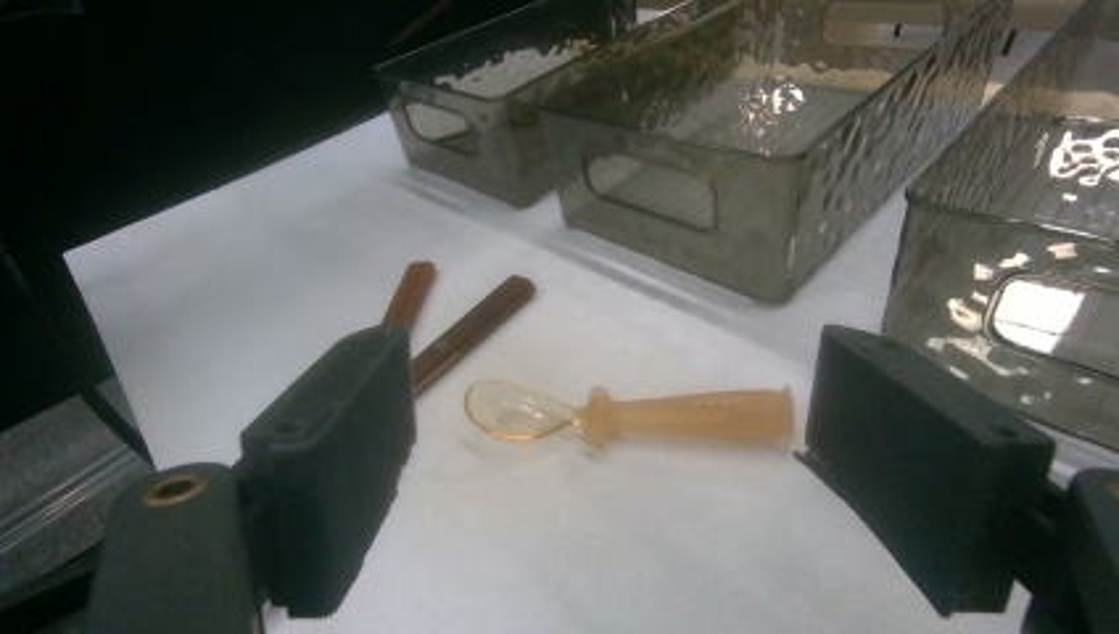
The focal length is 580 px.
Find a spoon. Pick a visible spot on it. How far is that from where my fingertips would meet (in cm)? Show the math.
Where the fingertips would meet: at (603, 361), depth ≈ 11.2 cm
Spoon: at (515, 413), depth ≈ 25.3 cm
Ahead = object depth − fingertip depth = 25.3 − 11.2 = 14.1 cm
Right of the fingertips ≈ -2.7 cm
Down from the fingertips ≈ 3.3 cm
Straight-line distance = √(ahead² + right² + down²) = √(14.1² + (-2.7)² + 3.3²) = 14.7 cm
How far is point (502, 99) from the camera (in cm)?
33.4
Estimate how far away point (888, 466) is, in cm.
8.0
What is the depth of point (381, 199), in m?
0.434
